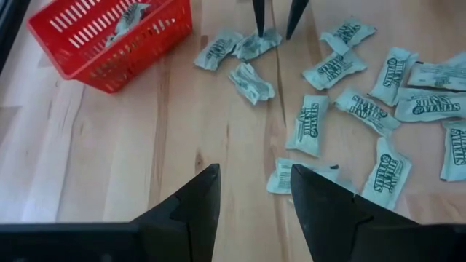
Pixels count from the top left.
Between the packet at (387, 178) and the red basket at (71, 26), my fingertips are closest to the packet.
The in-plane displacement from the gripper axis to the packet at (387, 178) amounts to 11.1 cm right and 4.2 cm down.
